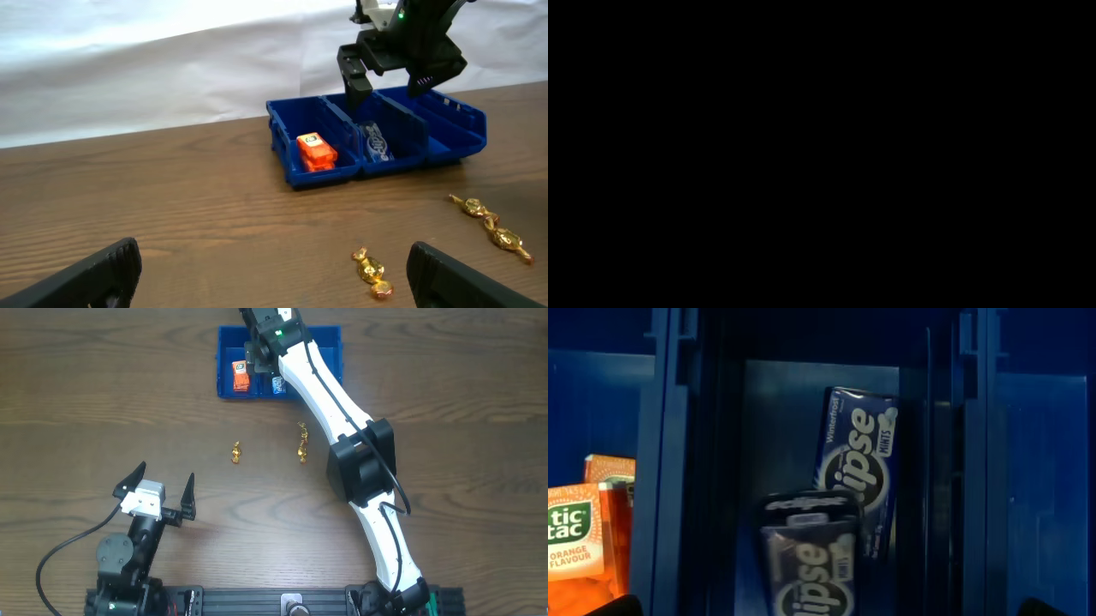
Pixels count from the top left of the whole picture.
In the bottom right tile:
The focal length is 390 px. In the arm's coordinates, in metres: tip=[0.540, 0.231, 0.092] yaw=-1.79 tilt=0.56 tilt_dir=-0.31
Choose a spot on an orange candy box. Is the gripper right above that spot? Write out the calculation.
Orange candy box: at (566, 556)
Where the gripper would land: (826, 566)
Error right in the image ≈ -0.097 m
Error up in the image ≈ 0.001 m
Image right, in the arm's axes = (cos(yaw), sin(yaw)) = (cos(-1.79), sin(-1.79)) = (-0.217, -0.976)
Image up, in the arm's axes = (-sin(yaw), cos(yaw)) = (0.976, -0.217)
Move = error right × image right + error up × image up = -0.097 × (-0.217, -0.976) + 0.001 × (0.976, -0.217) = (0.022, 0.094) m
Target = tip + move = (0.540, 0.231) + (0.022, 0.094) = (0.562, 0.325) m
Length of the move = √(0.022² + 0.094²) = 0.097 m
Lined up (within 0.02 m)? 0.097 ≥ 0.02, so no
